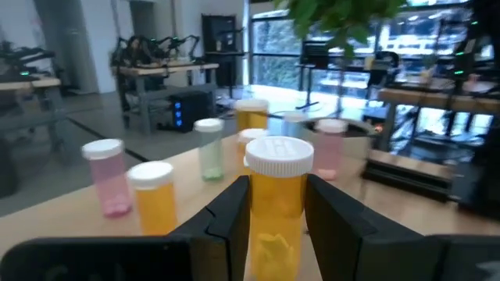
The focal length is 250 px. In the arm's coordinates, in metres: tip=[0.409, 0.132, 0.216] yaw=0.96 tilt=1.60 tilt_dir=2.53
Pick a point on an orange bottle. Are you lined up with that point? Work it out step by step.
Orange bottle: pixel (278, 198)
Spot straight below the gripper: (275, 187)
Gap right in the image: about 0.000 m
Gap up in the image: about -0.009 m
Image right, in the arm's axes = (cos(yaw), sin(yaw)) = (cos(0.96), sin(0.96)) = (0.574, 0.819)
Image up, in the arm's axes = (-sin(yaw), cos(yaw)) = (-0.819, 0.574)
Move = gap right * image right + gap up * image up = 0.000 * (0.574, 0.819) + (-0.009) * (-0.819, 0.574) = (0.007, -0.005) m
Goal = tip + move = (0.409, 0.132) + (0.007, -0.005) = (0.416, 0.127) m
Distance to move = sqrt(0.007^2 + (-0.005)^2) = 0.009 m
Lined up (within 0.02 m)? 0.009 < 0.02, so yes
